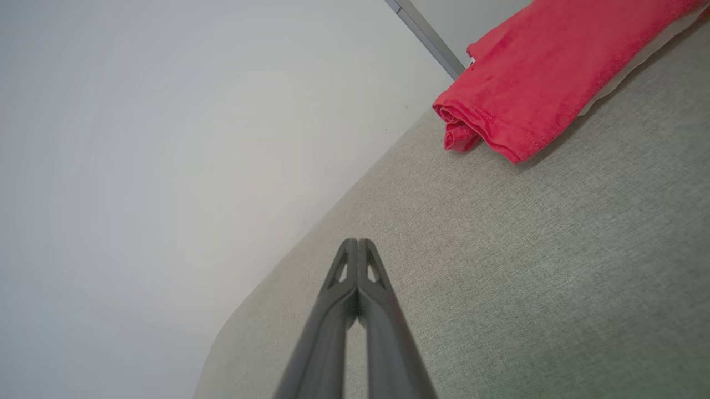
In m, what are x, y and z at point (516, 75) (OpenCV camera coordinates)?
(0.124, -0.110, 0.205)

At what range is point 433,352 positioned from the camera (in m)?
0.18

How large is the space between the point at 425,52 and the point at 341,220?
41.2 cm

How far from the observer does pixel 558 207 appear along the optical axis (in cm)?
16.3

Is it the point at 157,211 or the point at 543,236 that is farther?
the point at 157,211

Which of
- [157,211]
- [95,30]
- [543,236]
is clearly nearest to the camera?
[543,236]

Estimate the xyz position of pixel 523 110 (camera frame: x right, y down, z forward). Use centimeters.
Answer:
(12.0, -7.8, 19.1)

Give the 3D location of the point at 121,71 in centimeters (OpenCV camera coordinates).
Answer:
(-42.5, -27.0, 48.1)

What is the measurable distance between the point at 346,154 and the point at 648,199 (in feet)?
1.82

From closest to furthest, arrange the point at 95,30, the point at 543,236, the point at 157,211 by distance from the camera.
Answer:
the point at 543,236 < the point at 95,30 < the point at 157,211

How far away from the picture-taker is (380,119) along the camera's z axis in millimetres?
608

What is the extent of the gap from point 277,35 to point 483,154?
18.25 inches

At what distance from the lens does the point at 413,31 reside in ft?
1.78

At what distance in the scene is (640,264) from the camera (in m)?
0.12

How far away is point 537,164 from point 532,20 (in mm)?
124

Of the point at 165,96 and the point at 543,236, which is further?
the point at 165,96

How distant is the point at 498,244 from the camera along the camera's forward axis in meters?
0.18

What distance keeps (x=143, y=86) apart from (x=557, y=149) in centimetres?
66.3

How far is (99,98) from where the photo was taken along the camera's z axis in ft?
1.61

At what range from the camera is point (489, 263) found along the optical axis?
7.01 inches

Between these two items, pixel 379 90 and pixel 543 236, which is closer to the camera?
pixel 543 236

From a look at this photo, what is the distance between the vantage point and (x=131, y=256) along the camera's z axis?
63.1 cm

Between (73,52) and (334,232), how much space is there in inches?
21.77
